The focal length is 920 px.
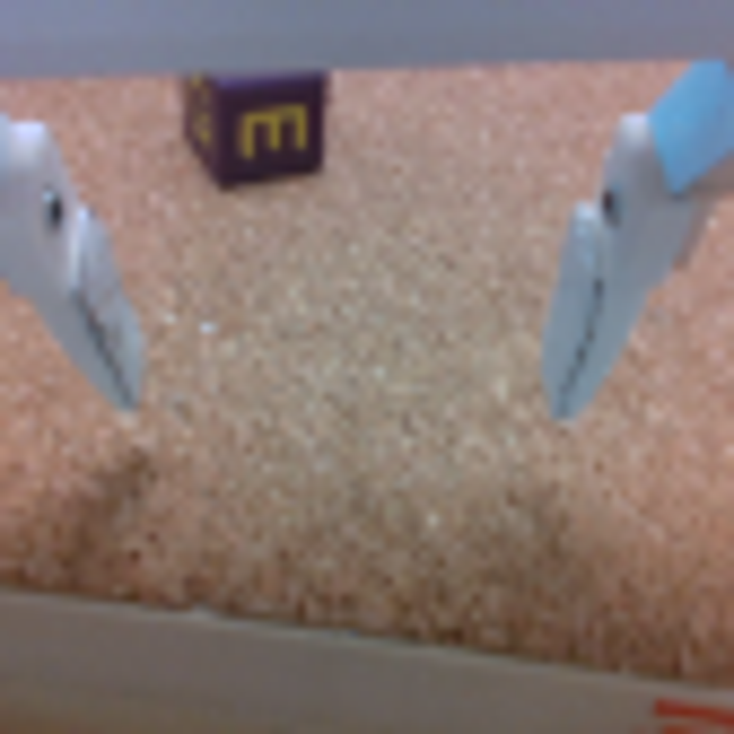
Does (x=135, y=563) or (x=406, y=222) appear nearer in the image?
(x=135, y=563)

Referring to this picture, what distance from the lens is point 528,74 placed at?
36.7 centimetres

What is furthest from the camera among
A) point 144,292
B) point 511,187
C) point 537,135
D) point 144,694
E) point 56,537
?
point 537,135

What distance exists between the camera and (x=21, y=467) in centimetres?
20.5

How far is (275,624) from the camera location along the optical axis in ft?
0.60

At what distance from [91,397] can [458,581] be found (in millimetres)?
98

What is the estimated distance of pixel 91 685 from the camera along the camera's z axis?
0.566ft

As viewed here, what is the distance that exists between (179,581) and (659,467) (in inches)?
4.56

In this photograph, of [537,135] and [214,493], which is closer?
[214,493]

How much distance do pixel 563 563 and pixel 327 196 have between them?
0.477 feet

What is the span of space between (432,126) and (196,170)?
0.09 m

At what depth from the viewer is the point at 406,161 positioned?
31.2cm

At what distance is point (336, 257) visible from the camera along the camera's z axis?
0.27 m

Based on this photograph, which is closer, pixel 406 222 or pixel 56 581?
pixel 56 581

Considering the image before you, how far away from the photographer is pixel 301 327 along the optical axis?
24.7 centimetres

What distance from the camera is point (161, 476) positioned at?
0.21 m

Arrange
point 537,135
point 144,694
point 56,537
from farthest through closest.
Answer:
point 537,135
point 56,537
point 144,694

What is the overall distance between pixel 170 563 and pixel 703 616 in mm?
112

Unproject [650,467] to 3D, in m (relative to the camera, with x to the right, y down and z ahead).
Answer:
(0.067, 0.024, 0.223)

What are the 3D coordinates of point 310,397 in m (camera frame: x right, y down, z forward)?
(-0.016, 0.007, 0.229)

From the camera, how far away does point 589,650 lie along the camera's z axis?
0.611 ft

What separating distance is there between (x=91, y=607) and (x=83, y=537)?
0.056 ft

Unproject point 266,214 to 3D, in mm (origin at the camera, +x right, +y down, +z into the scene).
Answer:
(-33, -48, 282)
